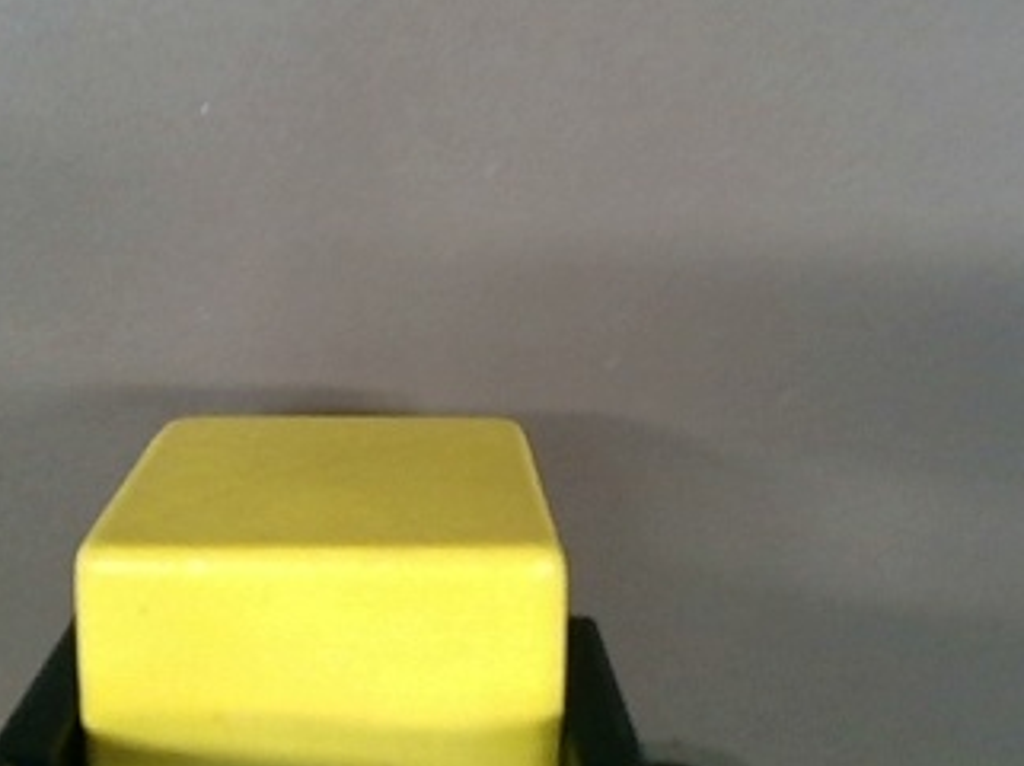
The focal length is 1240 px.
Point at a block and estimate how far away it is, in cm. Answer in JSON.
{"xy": [323, 598], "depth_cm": 12.5}
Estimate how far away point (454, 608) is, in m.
0.125
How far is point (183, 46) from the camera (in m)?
0.193
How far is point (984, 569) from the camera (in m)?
0.199
